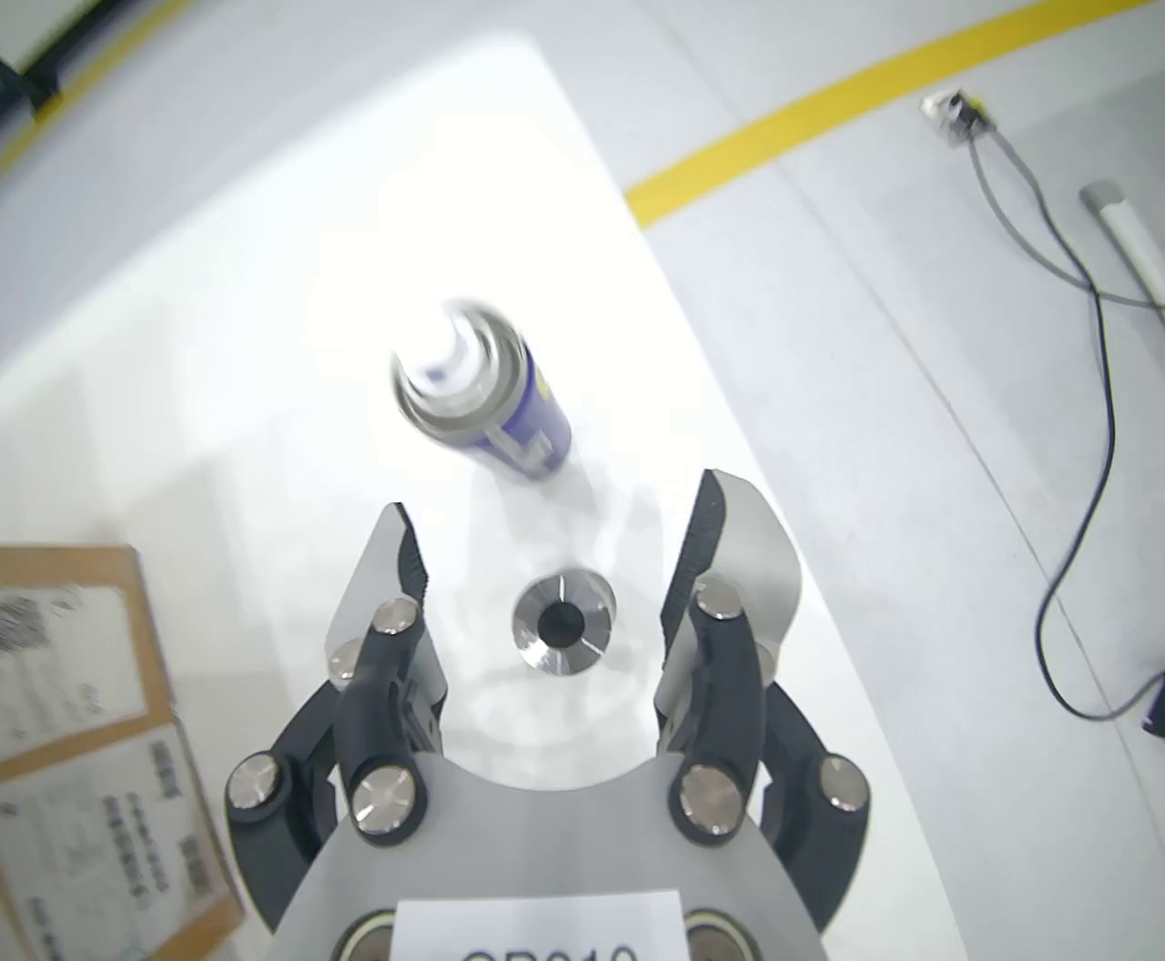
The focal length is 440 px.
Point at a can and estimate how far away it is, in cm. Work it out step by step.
Position in the image: (495, 403)
Endpoints: (461, 450), (510, 323)
Size in pixels = sqrt((510 - 461)^2 + (450 - 323)^2) = 136 px
Physical size ≈ 4.3 cm
Depth = focal length * physical size / size in pixels = 440 * 4.3 / 136 = 13.9 cm
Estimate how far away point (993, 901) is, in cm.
58.1
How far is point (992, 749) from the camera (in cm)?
62.1
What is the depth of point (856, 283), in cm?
77.6
